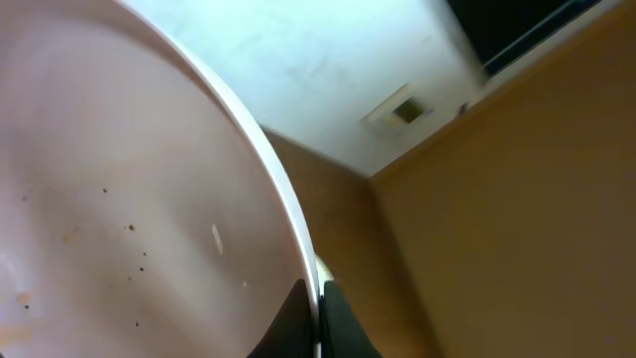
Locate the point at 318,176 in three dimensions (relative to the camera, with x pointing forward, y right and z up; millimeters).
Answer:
(725, 8, 3)

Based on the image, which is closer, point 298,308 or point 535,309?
point 298,308

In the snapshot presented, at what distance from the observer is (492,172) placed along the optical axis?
0.72 metres

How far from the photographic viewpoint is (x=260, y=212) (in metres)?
0.10

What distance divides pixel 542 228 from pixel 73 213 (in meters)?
0.76

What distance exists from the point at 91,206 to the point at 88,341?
6.5 centimetres

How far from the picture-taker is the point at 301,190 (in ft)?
2.10

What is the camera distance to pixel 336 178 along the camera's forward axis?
0.79 meters

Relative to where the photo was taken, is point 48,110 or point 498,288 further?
point 498,288

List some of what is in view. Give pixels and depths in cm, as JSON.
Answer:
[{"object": "white dirty plate", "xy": [109, 219], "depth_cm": 12.4}]

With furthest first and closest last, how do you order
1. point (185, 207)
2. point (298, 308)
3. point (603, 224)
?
1. point (603, 224)
2. point (185, 207)
3. point (298, 308)

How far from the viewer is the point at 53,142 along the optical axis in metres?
0.12

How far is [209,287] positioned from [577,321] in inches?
28.43

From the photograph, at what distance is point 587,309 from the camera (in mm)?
571

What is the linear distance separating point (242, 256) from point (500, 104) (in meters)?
0.80

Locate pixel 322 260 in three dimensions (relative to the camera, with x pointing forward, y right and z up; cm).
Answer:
(56.1, 1.3, -14.3)

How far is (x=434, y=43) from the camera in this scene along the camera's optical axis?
601 millimetres

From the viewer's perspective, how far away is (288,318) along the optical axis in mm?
69
